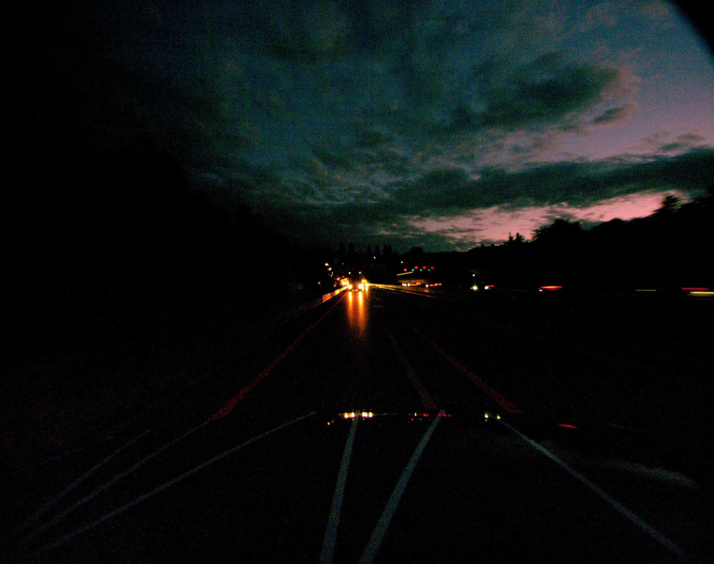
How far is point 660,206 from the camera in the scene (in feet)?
124

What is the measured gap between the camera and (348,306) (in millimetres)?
17423

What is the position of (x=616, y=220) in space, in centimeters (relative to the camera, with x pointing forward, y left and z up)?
(4774, -4918, 1230)

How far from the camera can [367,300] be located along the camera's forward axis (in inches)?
858

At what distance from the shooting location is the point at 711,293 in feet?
66.4

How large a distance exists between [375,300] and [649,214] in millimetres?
49002

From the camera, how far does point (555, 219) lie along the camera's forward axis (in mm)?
58974

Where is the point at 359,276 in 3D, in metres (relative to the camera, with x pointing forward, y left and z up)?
(46.62, -0.10, 1.48)

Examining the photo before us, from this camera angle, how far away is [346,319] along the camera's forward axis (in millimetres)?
11208

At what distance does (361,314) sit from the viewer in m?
12.6

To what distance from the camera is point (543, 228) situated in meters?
67.9

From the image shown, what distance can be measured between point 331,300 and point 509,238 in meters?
68.0

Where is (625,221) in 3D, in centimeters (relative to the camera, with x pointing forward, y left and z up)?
(4749, -5069, 1205)

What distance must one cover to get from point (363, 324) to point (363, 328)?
956 millimetres

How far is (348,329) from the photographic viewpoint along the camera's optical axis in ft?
29.0
